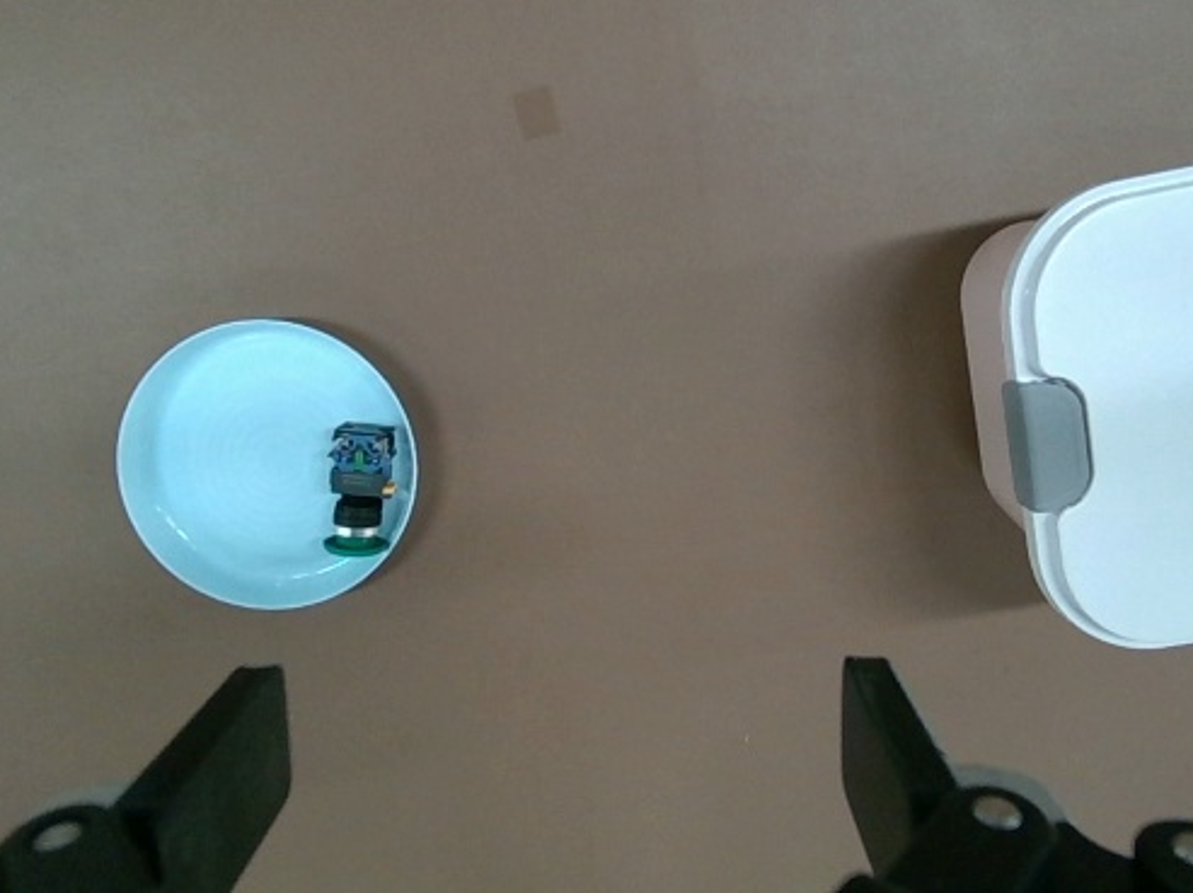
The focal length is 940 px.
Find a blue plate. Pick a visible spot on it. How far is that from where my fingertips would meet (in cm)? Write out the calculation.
Where the fingertips would meet: at (570, 677), depth: about 16.4 cm
Blue plate: at (231, 419), depth: about 59.0 cm
Forward = object depth - fingertip depth = 59.0 - 16.4 = 42.6 cm
Right of the fingertips: about -24.1 cm
Down from the fingertips: about -0.1 cm
Straight-line distance = sqrt(forward^2 + right^2 + down^2) = sqrt(42.6^2 + (-24.1)^2 + (-0.1)^2) = 48.9 cm
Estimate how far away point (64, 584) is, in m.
0.60
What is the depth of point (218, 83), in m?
0.57
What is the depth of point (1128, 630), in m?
0.46
